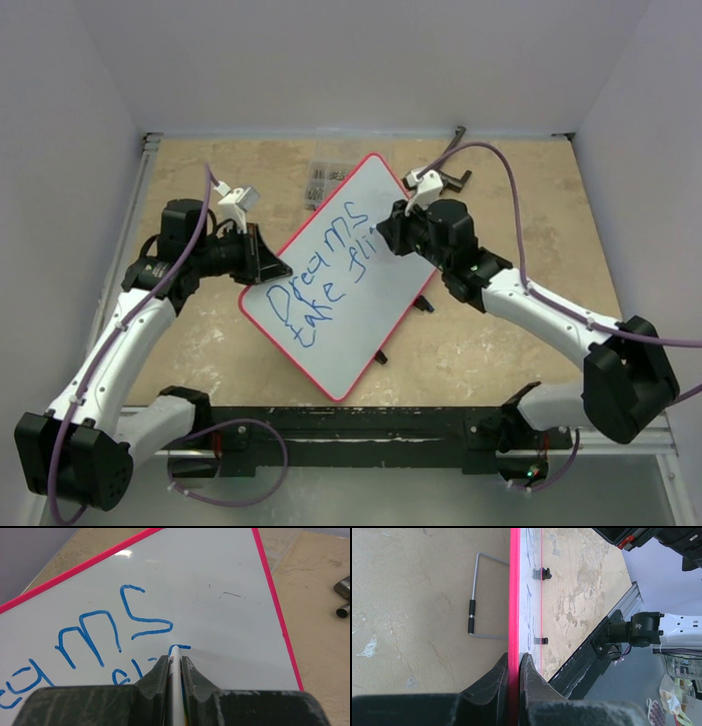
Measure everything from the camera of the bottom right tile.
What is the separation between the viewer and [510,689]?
0.335 ft

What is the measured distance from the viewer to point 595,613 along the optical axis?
0.571m

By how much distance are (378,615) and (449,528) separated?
0.583ft

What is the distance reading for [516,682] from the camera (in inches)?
4.07

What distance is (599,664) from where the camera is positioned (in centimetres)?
55.6

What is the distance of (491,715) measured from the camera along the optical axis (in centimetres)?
6.3

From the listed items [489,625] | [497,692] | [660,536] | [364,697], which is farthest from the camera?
[489,625]

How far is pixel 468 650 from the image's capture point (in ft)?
1.058

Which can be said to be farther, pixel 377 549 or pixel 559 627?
pixel 559 627

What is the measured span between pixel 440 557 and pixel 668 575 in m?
0.740

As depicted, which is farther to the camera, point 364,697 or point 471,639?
point 471,639

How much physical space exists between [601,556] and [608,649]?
11.73 inches

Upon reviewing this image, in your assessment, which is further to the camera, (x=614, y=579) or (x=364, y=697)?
(x=614, y=579)

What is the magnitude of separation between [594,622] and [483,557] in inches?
14.55

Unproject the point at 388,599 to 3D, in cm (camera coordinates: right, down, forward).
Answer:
(-19.0, -3.7, 25.9)

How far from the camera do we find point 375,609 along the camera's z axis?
24.9 cm

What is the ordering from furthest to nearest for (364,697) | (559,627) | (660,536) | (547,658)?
(559,627) → (547,658) → (660,536) → (364,697)

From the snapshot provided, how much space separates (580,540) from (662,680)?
72.2 centimetres

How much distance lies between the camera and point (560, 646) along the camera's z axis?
0.466 m

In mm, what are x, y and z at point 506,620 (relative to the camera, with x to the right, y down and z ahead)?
(-40, -13, 373)

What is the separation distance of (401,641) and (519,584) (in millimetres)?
236

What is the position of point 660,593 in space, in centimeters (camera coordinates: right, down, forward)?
(50.8, -12.6, 71.8)

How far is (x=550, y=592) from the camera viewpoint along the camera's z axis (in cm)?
45.7
